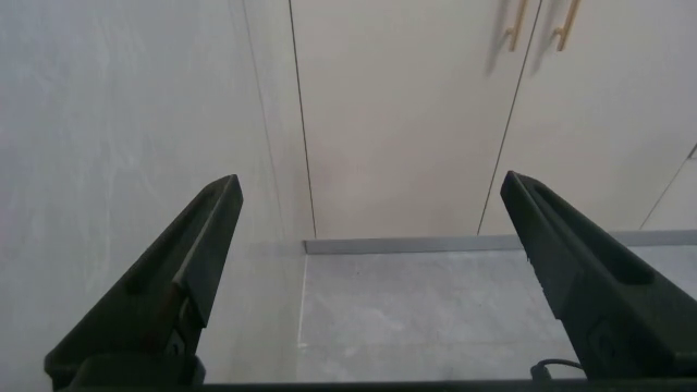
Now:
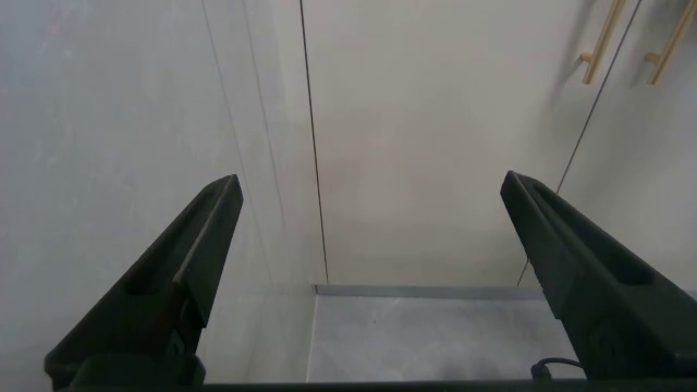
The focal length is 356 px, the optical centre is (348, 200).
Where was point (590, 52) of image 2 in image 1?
[512, 27]
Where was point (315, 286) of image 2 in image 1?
[304, 242]
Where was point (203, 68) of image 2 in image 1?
[227, 26]
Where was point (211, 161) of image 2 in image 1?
[233, 91]
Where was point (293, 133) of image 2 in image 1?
[283, 99]
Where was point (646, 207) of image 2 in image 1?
[574, 157]
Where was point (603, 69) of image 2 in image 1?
[525, 40]
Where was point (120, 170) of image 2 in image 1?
[192, 72]
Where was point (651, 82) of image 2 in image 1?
[559, 49]
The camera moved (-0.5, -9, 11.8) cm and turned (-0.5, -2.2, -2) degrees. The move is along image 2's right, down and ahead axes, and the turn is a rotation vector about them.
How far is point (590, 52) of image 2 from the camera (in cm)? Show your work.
In image 1: (512, 27)
Lens distortion: small
With the camera's turn undone = (512, 27) rotated by (0.5, 2.2, 2) degrees = (536, 26)
Disparity in x = 536 - 590 = -54 px
Pixels from centre = 536 - 348 = 188 px
Depth = (focal length * move right - pixels from centre * move ahead) / disparity = (356 * (-0.5) - 188 * 11.8) / (-54) = (-178 - 2218.4) / (-54) = -2396.4 / (-54) = 44.4 cm
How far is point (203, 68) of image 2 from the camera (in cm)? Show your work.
In image 1: (227, 26)
Lens distortion: small
With the camera's turn undone = (227, 26) rotated by (0.5, 2.2, 2) degrees = (248, 20)
Disparity in y = 20 - 68 = -48 px
Pixels from centre = 20 - 200 = -180 px
Depth = (focal length * move down - pixels from centre * move ahead) / disparity = (356 * (-9) - (-180) * 11.8) / (-48) = (-3204 - (-2124)) / (-48) = -1080 / (-48) = 22.5 cm
